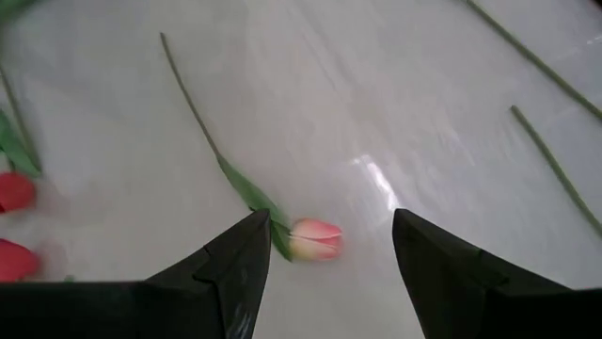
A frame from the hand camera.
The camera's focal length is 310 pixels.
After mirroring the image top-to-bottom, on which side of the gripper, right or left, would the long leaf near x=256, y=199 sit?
left
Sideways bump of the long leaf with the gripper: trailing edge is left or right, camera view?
right
